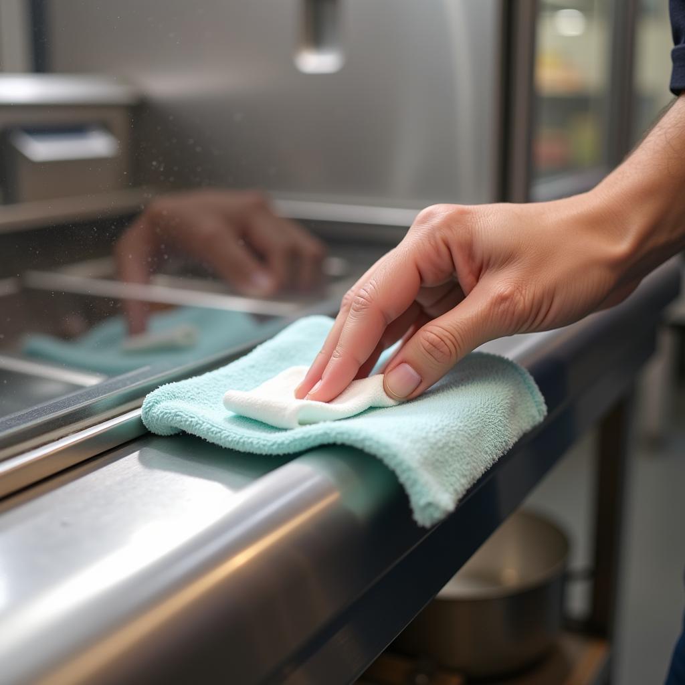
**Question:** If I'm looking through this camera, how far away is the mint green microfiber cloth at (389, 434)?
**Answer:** The mint green microfiber cloth at (389, 434) sits about 0.554 m away.

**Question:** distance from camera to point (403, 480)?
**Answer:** 0.546 m from the camera.

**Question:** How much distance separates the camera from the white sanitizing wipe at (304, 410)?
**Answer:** Around 0.590 m.

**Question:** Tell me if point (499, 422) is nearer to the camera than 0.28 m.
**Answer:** No

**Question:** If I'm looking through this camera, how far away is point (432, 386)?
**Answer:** About 0.649 m from the camera.

